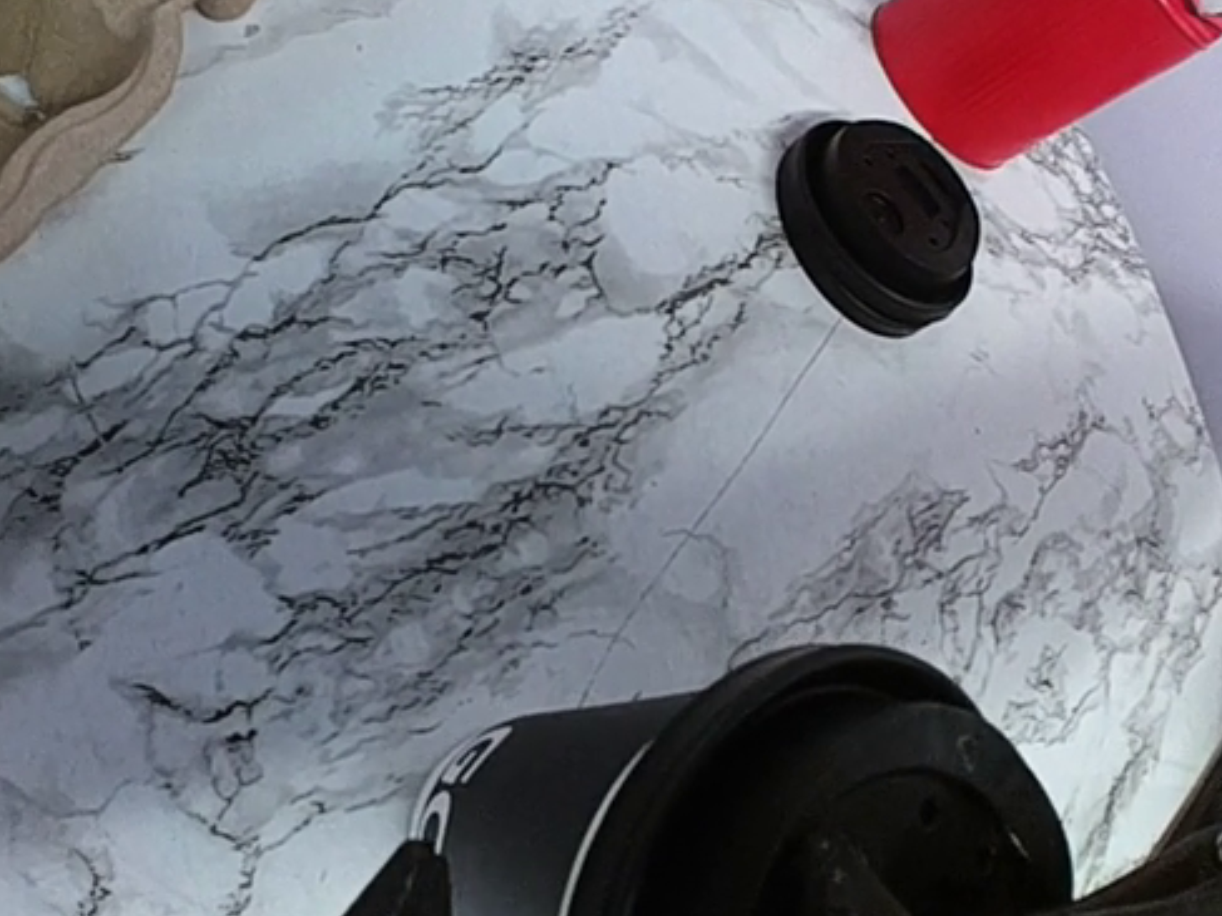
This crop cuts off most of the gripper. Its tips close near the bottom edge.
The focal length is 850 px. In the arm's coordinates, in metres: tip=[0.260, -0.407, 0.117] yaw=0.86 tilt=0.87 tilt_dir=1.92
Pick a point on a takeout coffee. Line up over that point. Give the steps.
Takeout coffee: pixel (535, 834)
Spot straight below the gripper: (620, 876)
Gap right in the picture ≈ -0.002 m
Gap up in the picture ≈ 0.002 m
Picture right, in the arm's axes = (cos(yaw), sin(yaw)) = (cos(0.86), sin(0.86)) = (0.652, 0.758)
Picture up, in the arm's axes = (-sin(yaw), cos(yaw)) = (-0.758, 0.652)
Move = gap right × picture right + gap up × picture up = -0.002 × (0.652, 0.758) + 0.002 × (-0.758, 0.652) = (-0.003, 0.000) m
Target = tip + move = (0.260, -0.407) + (-0.003, 0.000) = (0.257, -0.407) m
Distance to move = √((-0.003)² + 0.000²) = 0.003 m
Lined up to begin with (within 0.02 m)? 0.003 < 0.02, so yes
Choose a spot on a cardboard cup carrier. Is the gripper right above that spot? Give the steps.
Cardboard cup carrier: pixel (21, 18)
Spot straight below the gripper: (620, 876)
Gap right in the picture ≈ -0.121 m
Gap up in the picture ≈ 0.171 m
Picture right, in the arm's axes = (cos(yaw), sin(yaw)) = (cos(0.86), sin(0.86)) = (0.652, 0.758)
Picture up, in the arm's axes = (-sin(yaw), cos(yaw)) = (-0.758, 0.652)
Move = gap right × picture right + gap up × picture up = -0.121 × (0.652, 0.758) + 0.171 × (-0.758, 0.652) = (-0.209, 0.020) m
Target = tip + move = (0.260, -0.407) + (-0.209, 0.020) = (0.051, -0.387) m
Distance to move = √((-0.209)² + 0.020²) = 0.210 m
Lined up (within 0.02 m)? 0.210 ≥ 0.02, so no
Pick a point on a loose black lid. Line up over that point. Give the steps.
Loose black lid: pixel (881, 227)
Spot straight below the gripper: (620, 876)
Gap right in the picture ≈ 0.156 m
Gap up in the picture ≈ 0.179 m
Picture right, in the arm's axes = (cos(yaw), sin(yaw)) = (cos(0.86), sin(0.86)) = (0.652, 0.758)
Picture up, in the arm's axes = (-sin(yaw), cos(yaw)) = (-0.758, 0.652)
Move = gap right × picture right + gap up × picture up = 0.156 × (0.652, 0.758) + 0.179 × (-0.758, 0.652) = (-0.034, 0.235) m
Target = tip + move = (0.260, -0.407) + (-0.034, 0.235) = (0.226, -0.172) m
Distance to move = √((-0.034)² + 0.235²) = 0.237 m
Lined up to begin with (within 0.02 m)? 0.237 ≥ 0.02, so no
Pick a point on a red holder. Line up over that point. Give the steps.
Red holder: pixel (1040, 6)
Spot straight below the gripper: (620, 876)
Gap right in the picture ≈ 0.225 m
Gap up in the picture ≈ 0.287 m
Picture right, in the arm's axes = (cos(yaw), sin(yaw)) = (cos(0.86), sin(0.86)) = (0.652, 0.758)
Picture up, in the arm's axes = (-sin(yaw), cos(yaw)) = (-0.758, 0.652)
Move = gap right × picture right + gap up × picture up = 0.225 × (0.652, 0.758) + 0.287 × (-0.758, 0.652) = (-0.071, 0.358) m
Target = tip + move = (0.260, -0.407) + (-0.071, 0.358) = (0.189, -0.049) m
Distance to move = √((-0.071)² + 0.358²) = 0.365 m
Lined up to begin with (within 0.02 m)? 0.365 ≥ 0.02, so no
